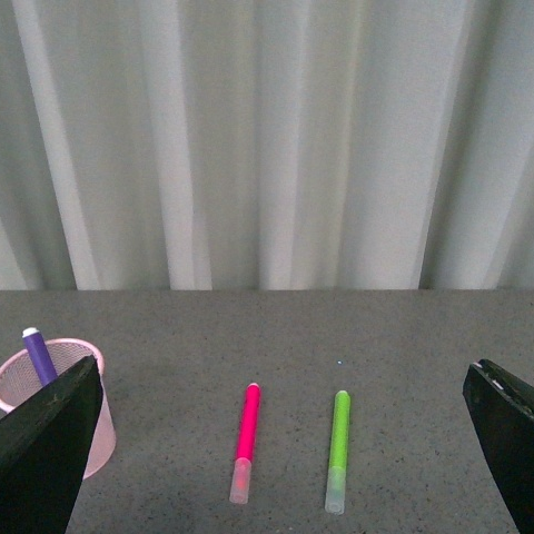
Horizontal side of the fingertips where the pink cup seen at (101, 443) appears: left
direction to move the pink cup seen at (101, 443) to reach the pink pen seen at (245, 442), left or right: right
